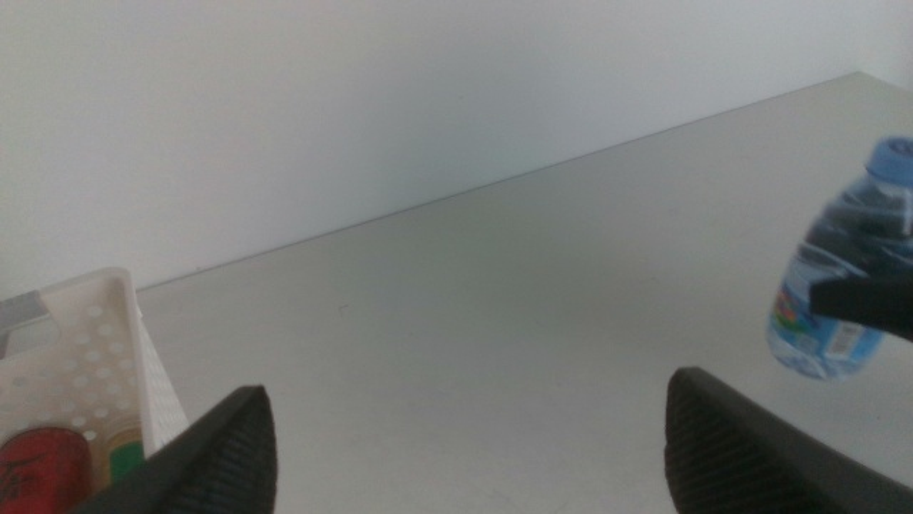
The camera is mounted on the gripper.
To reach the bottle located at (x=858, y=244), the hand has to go right.
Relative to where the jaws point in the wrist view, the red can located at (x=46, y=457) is 0.20 meters down.
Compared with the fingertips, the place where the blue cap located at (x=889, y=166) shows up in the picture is higher.
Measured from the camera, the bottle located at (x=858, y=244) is 0.36 meters away.
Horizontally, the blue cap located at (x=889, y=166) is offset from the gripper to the right.
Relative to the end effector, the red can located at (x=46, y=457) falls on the left.
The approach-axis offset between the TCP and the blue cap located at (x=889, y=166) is 0.24 meters.
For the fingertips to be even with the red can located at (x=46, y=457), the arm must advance 0.24 meters.
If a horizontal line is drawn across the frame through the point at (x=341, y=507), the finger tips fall above it.
